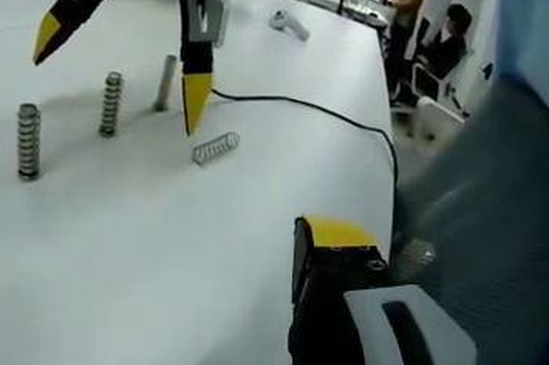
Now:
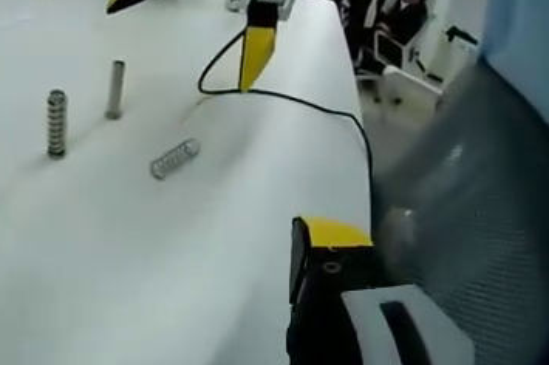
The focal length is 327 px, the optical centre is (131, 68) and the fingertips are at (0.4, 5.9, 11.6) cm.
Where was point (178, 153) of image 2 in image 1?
[220, 144]
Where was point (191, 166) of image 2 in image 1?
[230, 158]
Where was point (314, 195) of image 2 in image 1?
[342, 197]
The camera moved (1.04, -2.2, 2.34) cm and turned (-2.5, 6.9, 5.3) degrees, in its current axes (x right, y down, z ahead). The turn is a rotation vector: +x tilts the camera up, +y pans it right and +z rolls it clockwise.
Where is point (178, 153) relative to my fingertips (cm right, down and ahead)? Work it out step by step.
Same point in image 1: (220, 144)
Lens distortion: small
With the camera's turn undone = (220, 144) rotated by (2.5, -6.9, -5.3) degrees = (184, 121)
Shift in y = 121 - 153 = -32 px
Pixels from centre = 121 - 68 = 53 px
Depth = (focal length * move down - pixels from centre * move ahead) / shift = (327 * (-2.2) - 53 * 2.34) / (-32) = (-719.4 - 124.02) / (-32) = -843.42 / (-32) = 26.4 cm
Right of the camera: about 3.9 cm
Down from the camera: about 7.1 cm
From the fingertips = (right, down, depth) - fingertips = (3.9, 7.1, 26.4) - (0.4, 5.9, 11.6) = (3.5, 1.2, 14.8) cm
Is that point where the fingertips would close? no
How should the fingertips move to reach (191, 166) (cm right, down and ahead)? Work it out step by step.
Same point in image 1: (230, 158)
Lens distortion: small
With the camera's turn undone = (230, 158) rotated by (2.5, -6.9, -5.3) degrees = (194, 133)
Shift in y = 133 - 166 = -33 px
Pixels from centre = 133 - 68 = 65 px
Depth = (focal length * move down - pixels from centre * move ahead) / shift = (327 * (-2.2) - 65 * 2.34) / (-33) = (-719.4 - 152.1) / (-33) = -871.5 / (-33) = 26.4 cm
Right of the camera: about 5.0 cm
Down from the camera: about 8.2 cm
From the fingertips = (right, down, depth) - fingertips = (5.0, 8.2, 26.4) - (0.4, 5.9, 11.6) = (4.6, 2.3, 14.8) cm
Is that point where the fingertips would close? no
